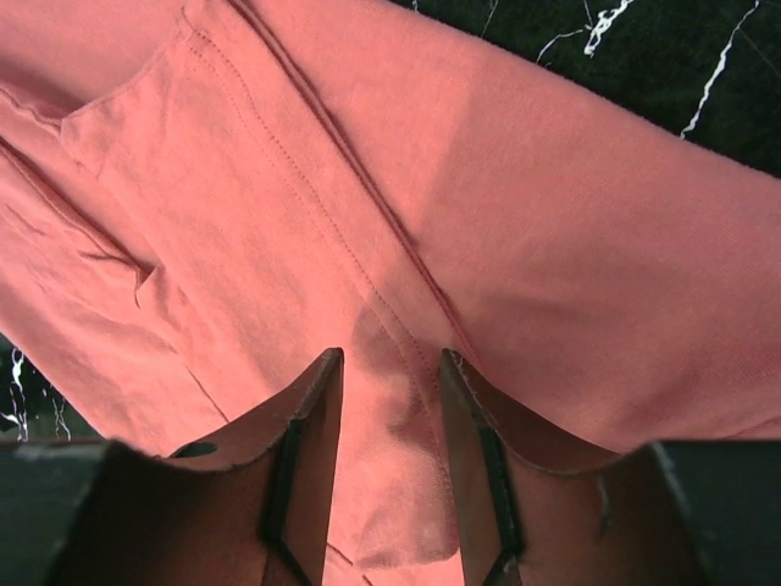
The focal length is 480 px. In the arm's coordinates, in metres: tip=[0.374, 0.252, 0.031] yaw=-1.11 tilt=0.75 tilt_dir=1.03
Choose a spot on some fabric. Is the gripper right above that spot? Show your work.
Fabric: at (245, 189)
Where the gripper would land: (400, 352)
Gap right in the picture: about -0.058 m
Gap up in the picture: about 0.051 m
Picture right, in the arm's axes = (cos(yaw), sin(yaw)) = (cos(-1.11), sin(-1.11)) = (0.445, -0.896)
Picture up, in the arm's axes = (-sin(yaw), cos(yaw)) = (0.896, 0.445)
Move = gap right * picture right + gap up * picture up = -0.058 * (0.445, -0.896) + 0.051 * (0.896, 0.445) = (0.020, 0.075) m
New position = tip + move = (0.374, 0.252) + (0.020, 0.075) = (0.394, 0.327) m
Distance to move = sqrt(0.020^2 + 0.075^2) = 0.078 m
Lined up (within 0.02 m)? 0.078 >= 0.02, so no
